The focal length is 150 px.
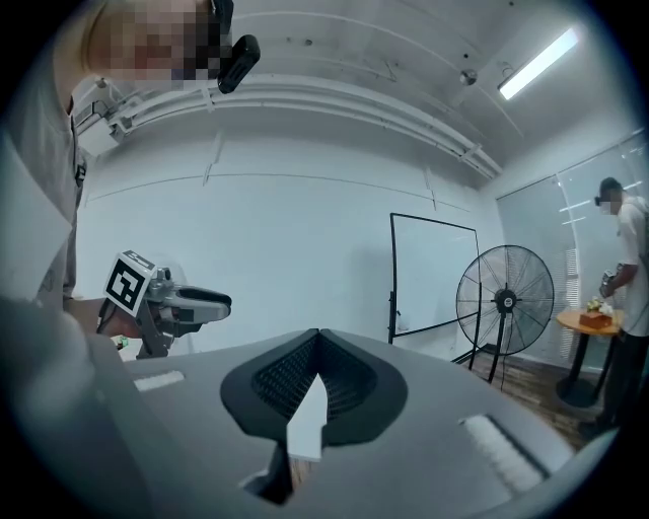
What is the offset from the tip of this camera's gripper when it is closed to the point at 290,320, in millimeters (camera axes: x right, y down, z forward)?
(-253, 438, 1014)

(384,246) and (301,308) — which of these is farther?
(384,246)

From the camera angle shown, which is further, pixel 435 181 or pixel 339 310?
pixel 435 181

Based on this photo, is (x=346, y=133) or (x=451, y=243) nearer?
(x=451, y=243)

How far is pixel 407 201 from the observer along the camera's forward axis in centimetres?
145.0

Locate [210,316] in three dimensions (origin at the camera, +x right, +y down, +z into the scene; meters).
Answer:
(-0.173, 0.090, 0.193)

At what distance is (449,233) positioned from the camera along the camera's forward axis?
1.133m

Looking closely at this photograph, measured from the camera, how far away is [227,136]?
1.230m

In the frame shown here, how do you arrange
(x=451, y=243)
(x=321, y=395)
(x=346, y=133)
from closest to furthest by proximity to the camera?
(x=321, y=395)
(x=451, y=243)
(x=346, y=133)

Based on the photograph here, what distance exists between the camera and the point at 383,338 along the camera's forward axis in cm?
122.0

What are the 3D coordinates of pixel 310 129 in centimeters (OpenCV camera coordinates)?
(-14.7, -141.2, 139.3)

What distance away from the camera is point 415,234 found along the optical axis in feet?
3.470

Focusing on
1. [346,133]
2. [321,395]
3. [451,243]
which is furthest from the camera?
[346,133]

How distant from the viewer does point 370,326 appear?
1.216m

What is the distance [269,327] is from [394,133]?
8.693 feet

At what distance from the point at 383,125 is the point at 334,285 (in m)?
1.587

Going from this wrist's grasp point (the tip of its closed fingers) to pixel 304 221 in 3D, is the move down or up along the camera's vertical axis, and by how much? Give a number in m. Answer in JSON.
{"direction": "up", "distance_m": 0.350}

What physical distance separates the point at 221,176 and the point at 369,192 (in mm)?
1408

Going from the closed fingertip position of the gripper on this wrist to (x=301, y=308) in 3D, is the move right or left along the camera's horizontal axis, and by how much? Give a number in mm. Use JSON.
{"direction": "left", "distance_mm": 168}

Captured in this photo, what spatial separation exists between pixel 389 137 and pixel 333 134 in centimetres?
77.4

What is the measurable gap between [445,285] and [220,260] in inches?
72.47

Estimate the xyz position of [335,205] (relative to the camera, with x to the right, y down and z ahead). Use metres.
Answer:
(0.096, -0.459, 1.304)

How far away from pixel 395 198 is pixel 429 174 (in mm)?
750

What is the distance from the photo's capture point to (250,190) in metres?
1.198

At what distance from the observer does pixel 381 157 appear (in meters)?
1.486

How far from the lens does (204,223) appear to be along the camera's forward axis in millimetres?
1095

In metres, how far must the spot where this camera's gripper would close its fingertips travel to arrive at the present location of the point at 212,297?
0.236
